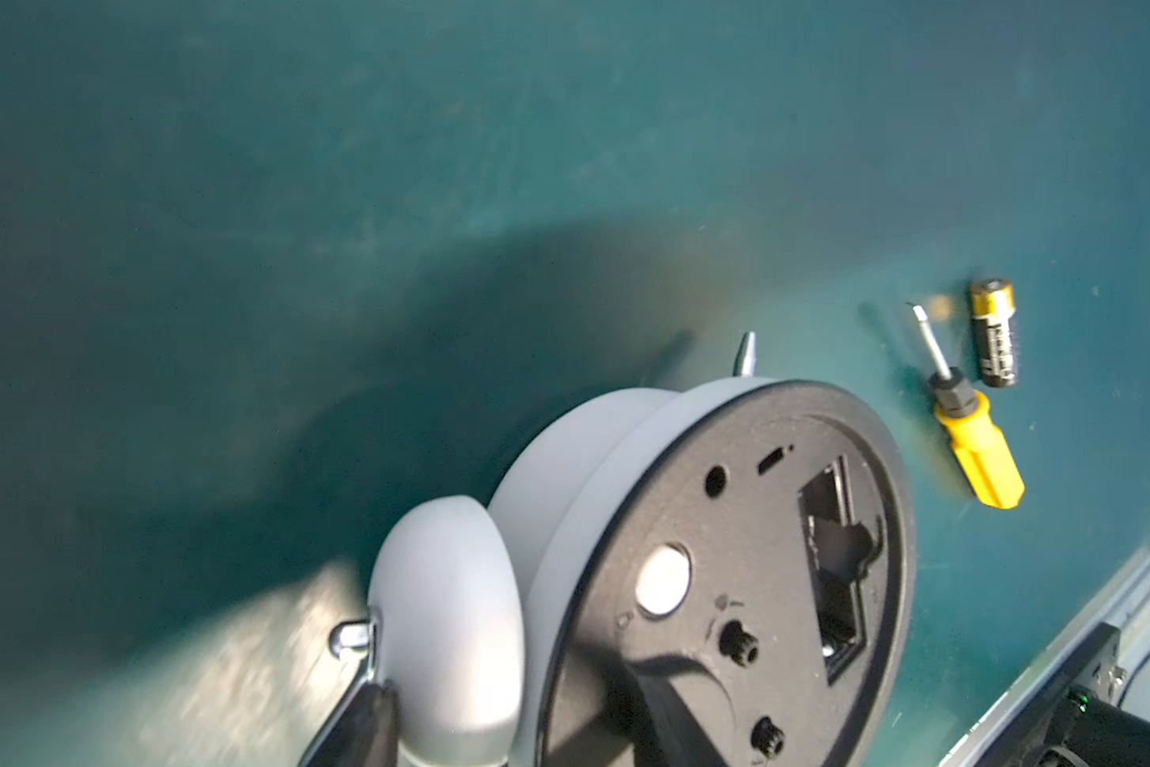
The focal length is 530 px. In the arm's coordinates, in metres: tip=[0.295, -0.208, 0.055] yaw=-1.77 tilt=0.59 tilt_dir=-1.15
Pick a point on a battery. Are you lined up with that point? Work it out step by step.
Battery: pixel (995, 333)
Going straight down, the gripper lands at: (522, 684)
Offset right in the image ≈ 0.257 m
Offset up in the image ≈ 0.051 m
Image right, in the arm's axes = (cos(yaw), sin(yaw)) = (cos(-1.77), sin(-1.77)) = (-0.198, -0.980)
Image up, in the arm's axes = (-sin(yaw), cos(yaw)) = (0.980, -0.198)
Move = offset right × image right + offset up × image up = 0.257 × (-0.198, -0.980) + 0.051 × (0.980, -0.198) = (-0.001, -0.262) m
Target = tip + move = (0.295, -0.208) + (-0.001, -0.262) = (0.294, -0.470) m
Distance to move = √((-0.001)² + (-0.262)²) = 0.262 m
Lined up (within 0.02 m)? 0.262 ≥ 0.02, so no
